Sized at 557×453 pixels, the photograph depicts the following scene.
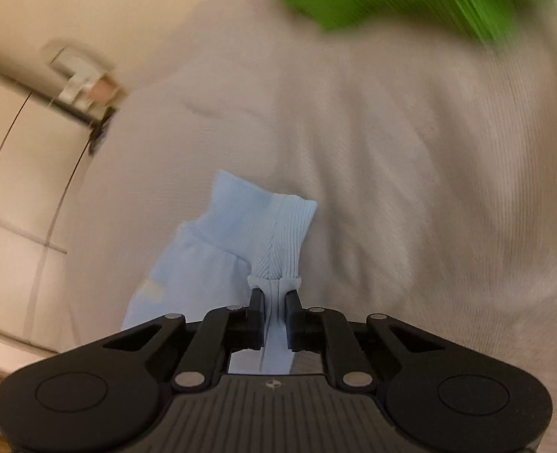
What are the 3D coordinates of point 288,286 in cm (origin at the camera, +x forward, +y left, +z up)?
(14.1, -0.5, -3.0)

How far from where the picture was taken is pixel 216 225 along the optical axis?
17.9 centimetres

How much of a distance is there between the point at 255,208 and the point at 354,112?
3.55 inches

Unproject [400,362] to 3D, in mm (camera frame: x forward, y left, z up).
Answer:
(62, -32, -35)

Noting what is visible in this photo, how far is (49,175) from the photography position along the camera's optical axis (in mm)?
1310

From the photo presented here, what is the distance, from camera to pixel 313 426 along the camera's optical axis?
0.146 ft

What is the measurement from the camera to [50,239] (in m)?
1.387

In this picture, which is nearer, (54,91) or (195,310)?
(195,310)

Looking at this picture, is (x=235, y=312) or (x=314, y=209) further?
(x=314, y=209)

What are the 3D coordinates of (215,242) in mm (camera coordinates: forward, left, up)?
(178, 40, -10)

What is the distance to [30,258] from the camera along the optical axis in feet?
4.269

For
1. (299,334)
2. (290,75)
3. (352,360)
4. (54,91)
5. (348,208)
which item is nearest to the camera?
(352,360)

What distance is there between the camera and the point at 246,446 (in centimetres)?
3.9

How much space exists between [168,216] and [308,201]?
173mm

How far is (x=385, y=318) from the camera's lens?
0.292 feet

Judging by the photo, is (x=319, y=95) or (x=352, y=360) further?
(x=319, y=95)

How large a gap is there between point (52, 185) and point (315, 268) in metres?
1.875

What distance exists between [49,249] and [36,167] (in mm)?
532

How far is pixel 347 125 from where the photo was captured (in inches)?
6.72

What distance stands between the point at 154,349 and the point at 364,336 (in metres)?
0.065

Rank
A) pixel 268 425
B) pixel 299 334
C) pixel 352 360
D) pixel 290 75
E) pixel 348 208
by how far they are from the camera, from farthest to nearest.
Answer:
pixel 290 75, pixel 348 208, pixel 299 334, pixel 352 360, pixel 268 425

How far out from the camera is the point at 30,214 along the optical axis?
1.279 m
